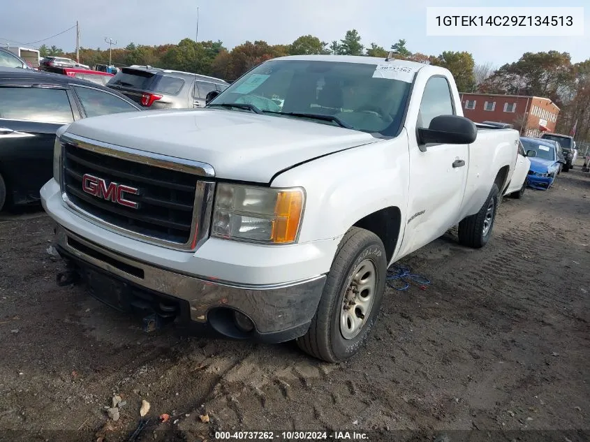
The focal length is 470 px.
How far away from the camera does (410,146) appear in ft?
10.7

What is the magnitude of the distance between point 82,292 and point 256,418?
6.28ft

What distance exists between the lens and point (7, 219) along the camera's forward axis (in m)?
5.11

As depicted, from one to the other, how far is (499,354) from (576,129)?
269ft

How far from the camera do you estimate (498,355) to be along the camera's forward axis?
131 inches

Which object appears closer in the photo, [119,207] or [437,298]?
[119,207]

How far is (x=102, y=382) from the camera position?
2598 mm

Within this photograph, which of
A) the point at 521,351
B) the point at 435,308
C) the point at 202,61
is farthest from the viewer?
the point at 202,61

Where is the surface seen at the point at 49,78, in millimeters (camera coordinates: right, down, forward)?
(-2794, -1619, 5355)

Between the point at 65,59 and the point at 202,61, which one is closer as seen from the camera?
the point at 202,61

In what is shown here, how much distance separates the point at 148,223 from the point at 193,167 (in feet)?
1.45

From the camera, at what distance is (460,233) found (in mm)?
5973

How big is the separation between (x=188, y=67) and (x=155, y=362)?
5.36 meters

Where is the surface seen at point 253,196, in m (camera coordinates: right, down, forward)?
(-0.20, -0.12, 2.24)

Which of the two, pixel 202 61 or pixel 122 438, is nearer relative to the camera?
pixel 122 438

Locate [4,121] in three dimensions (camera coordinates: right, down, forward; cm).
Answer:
(-302, -104, 489)

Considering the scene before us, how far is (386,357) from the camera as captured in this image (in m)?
3.15

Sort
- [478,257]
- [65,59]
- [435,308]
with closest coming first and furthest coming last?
[435,308] < [478,257] < [65,59]

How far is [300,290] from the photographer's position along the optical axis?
7.75 feet

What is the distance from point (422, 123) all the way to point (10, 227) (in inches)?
165

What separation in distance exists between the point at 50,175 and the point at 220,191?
3.67m

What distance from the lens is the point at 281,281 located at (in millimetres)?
2260

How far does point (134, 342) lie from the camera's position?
3.01 meters
